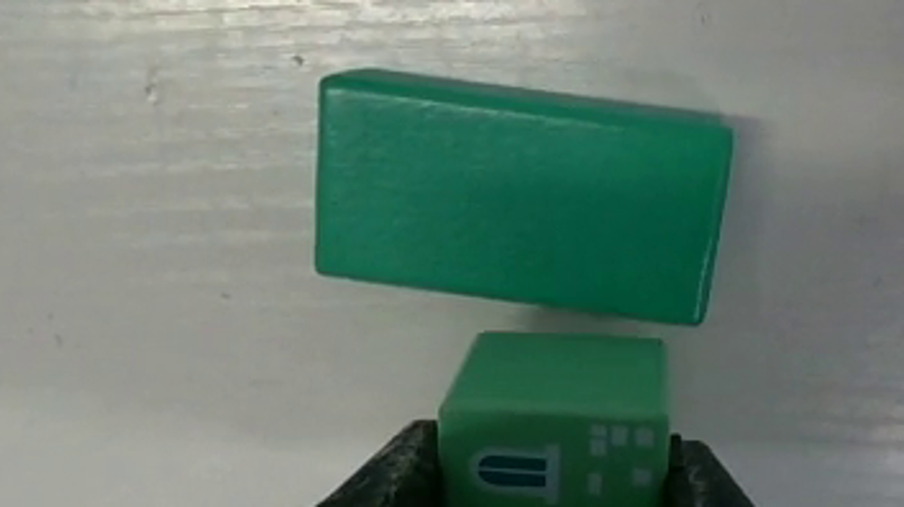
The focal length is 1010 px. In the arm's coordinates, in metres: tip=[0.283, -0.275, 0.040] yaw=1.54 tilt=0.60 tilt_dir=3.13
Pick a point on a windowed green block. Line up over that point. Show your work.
Windowed green block: pixel (554, 449)
Going straight down, the gripper lands at: (555, 454)
Error right in the picture ≈ 0.002 m
Error up in the picture ≈ 0.008 m
Picture right, in the arm's axes = (cos(yaw), sin(yaw)) = (cos(1.54), sin(1.54)) = (0.031, 1.000)
Picture up, in the arm's axes = (-sin(yaw), cos(yaw)) = (-1.000, 0.031)
Move = error right × picture right + error up × picture up = 0.002 × (0.031, 1.000) + 0.008 × (-1.000, 0.031) = (-0.008, 0.002) m
New position = tip + move = (0.283, -0.275) + (-0.008, 0.002) = (0.275, -0.273) m
Length of the move = √((-0.008)² + 0.002²) = 0.008 m
Lined up before moving (within 0.02 m)? 0.008 < 0.02, so yes
